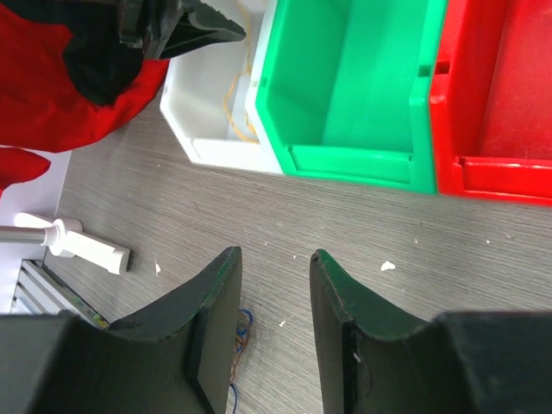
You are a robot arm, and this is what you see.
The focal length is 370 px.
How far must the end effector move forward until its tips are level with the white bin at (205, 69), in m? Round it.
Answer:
Projected onto the approach axis, the distance from the fingertips to the white bin at (205, 69) comes to 0.26 meters.
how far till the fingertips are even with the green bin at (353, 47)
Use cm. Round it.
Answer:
Projected onto the approach axis, the distance from the fingertips to the green bin at (353, 47) comes to 22 centimeters.
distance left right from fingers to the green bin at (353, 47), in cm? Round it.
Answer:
Lining my fingers up with the green bin at (353, 47) takes a sideways move of 6 centimeters right.
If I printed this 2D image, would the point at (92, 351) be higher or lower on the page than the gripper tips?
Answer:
The point at (92, 351) is lower in the 2D image.
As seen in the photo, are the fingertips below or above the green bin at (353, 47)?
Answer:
In the photo, the fingertips are below the green bin at (353, 47).
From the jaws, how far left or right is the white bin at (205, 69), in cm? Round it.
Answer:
The TCP must translate sideways to align with the white bin at (205, 69), by 7 centimeters left.
